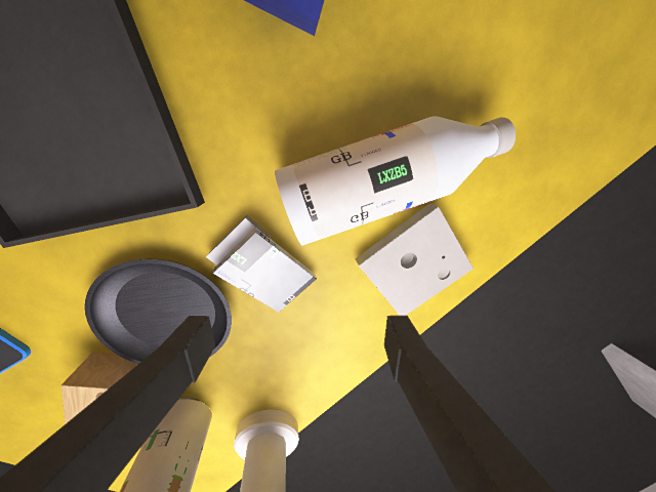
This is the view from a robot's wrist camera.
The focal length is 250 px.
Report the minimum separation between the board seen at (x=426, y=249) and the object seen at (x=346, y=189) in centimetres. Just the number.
2.1
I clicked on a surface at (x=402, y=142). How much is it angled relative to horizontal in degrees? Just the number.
47
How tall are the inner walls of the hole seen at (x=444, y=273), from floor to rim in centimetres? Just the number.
0.3
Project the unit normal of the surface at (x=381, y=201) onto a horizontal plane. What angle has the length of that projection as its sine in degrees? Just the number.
19
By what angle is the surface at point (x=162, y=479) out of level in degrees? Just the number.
90
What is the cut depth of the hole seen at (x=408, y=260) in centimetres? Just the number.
0.9
